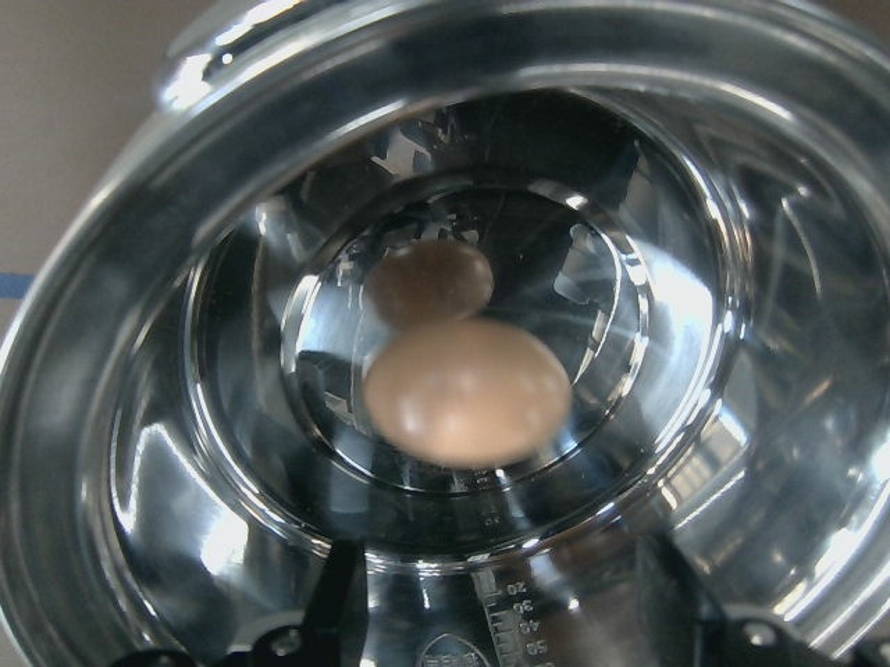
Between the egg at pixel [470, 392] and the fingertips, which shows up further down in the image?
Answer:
the fingertips
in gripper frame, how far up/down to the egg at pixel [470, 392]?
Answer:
3.3 centimetres up
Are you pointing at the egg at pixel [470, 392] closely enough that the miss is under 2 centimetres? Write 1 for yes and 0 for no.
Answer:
0
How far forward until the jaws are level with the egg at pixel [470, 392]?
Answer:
~5.7 centimetres
